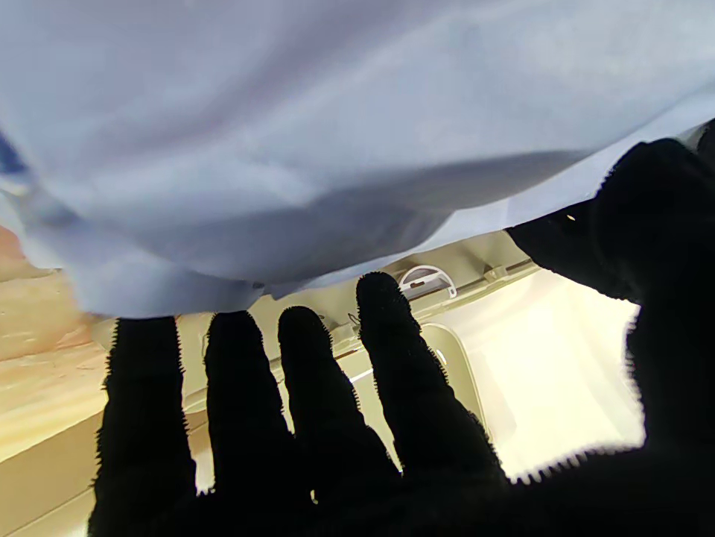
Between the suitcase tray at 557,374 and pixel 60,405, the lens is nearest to pixel 60,405.
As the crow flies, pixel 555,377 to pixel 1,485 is 69.6 cm.
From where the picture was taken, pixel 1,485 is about 35.5 cm away.
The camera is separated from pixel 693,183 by 7.1 cm.
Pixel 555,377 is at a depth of 64.5 cm.
